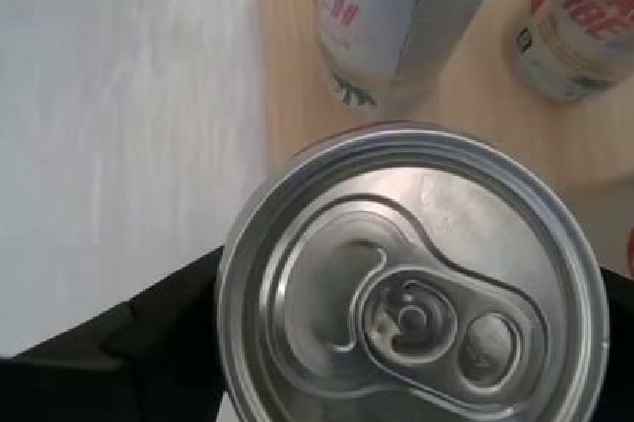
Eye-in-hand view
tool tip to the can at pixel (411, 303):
0.033 metres.
